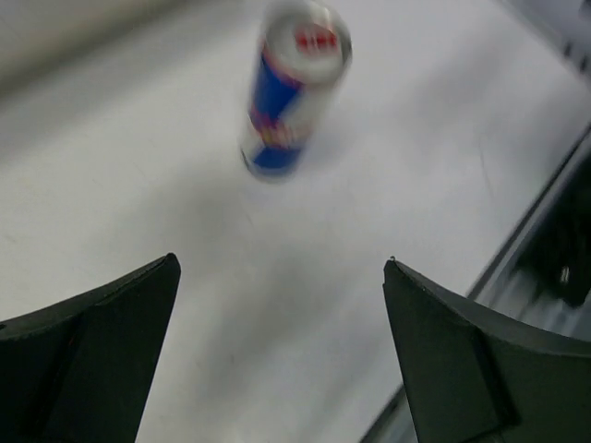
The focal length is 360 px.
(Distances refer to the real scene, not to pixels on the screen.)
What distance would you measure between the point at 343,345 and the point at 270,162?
0.165 metres

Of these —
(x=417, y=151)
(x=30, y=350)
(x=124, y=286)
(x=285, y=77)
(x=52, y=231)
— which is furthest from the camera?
(x=417, y=151)

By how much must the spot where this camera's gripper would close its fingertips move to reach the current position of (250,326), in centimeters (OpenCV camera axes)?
(-2.8, 6.3, 13.6)

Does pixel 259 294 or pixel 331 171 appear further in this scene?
pixel 331 171

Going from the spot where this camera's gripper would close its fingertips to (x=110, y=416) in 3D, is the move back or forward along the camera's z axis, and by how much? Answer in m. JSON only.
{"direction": "back", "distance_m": 0.053}

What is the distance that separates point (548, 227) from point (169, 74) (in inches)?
16.43

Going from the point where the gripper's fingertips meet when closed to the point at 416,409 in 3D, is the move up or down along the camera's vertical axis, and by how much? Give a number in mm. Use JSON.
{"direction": "down", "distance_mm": 40}

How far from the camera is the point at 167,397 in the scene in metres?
0.256

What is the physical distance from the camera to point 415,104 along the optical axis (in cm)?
40.3

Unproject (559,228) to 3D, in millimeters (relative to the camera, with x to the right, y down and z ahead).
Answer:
(278, 5, 375)

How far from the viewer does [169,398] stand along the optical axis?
0.256 metres

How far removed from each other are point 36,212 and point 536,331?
0.323 metres

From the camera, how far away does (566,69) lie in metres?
0.488

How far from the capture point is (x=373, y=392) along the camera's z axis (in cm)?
28.9

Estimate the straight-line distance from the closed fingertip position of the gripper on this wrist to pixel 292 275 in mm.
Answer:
159

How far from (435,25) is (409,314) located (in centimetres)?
46.6

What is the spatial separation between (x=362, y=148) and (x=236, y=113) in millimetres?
129

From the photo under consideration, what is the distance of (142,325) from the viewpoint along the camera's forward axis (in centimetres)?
11.5

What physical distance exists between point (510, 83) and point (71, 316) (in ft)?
1.741

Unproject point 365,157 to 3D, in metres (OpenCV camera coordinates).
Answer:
(0.072, -0.067, 0.364)

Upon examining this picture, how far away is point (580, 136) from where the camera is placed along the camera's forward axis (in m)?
0.449

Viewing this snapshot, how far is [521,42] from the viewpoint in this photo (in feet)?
1.599

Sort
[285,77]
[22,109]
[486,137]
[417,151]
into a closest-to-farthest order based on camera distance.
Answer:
[285,77]
[22,109]
[417,151]
[486,137]

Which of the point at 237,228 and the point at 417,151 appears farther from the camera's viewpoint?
the point at 417,151

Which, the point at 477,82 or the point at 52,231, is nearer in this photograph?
the point at 52,231

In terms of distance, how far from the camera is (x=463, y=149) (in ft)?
1.304

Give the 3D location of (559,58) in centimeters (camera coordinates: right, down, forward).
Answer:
(36.6, -22.8, 49.3)
